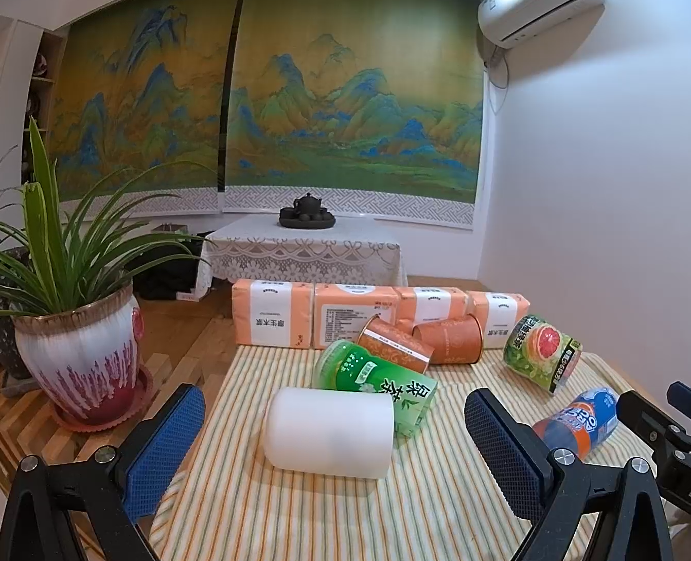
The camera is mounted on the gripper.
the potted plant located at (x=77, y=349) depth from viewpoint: 8 inches
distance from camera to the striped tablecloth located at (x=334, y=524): 7 inches
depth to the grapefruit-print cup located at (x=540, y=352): 14 inches
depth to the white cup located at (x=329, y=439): 8 inches
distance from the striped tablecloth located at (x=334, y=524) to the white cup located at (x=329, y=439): 3 inches
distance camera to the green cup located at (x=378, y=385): 11 inches
